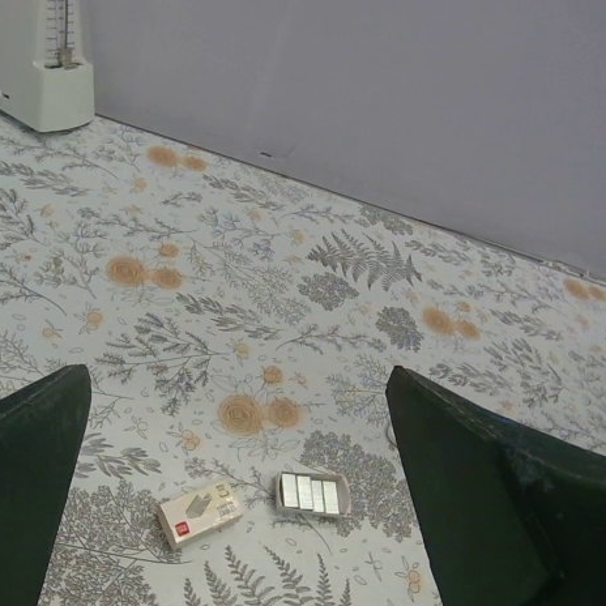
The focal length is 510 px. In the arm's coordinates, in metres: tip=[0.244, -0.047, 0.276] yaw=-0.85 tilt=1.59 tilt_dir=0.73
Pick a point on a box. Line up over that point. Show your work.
Box: at (209, 508)
Spot straight below the gripper: (116, 588)
Gap right in the picture ≈ 0.055 m
Gap up in the picture ≈ 0.052 m
Picture right, in the arm's axes = (cos(yaw), sin(yaw)) = (cos(-0.85), sin(-0.85)) = (0.660, -0.751)
Picture up, in the arm's axes = (-sin(yaw), cos(yaw)) = (0.751, 0.660)
Move = gap right × picture right + gap up × picture up = 0.055 × (0.660, -0.751) + 0.052 × (0.751, 0.660) = (0.075, -0.007) m
New position = tip + move = (0.244, -0.047) + (0.075, -0.007) = (0.319, -0.054) m
Distance to move = √(0.075² + (-0.007)²) = 0.075 m
Lined up before moving (within 0.02 m)? 0.075 ≥ 0.02, so no
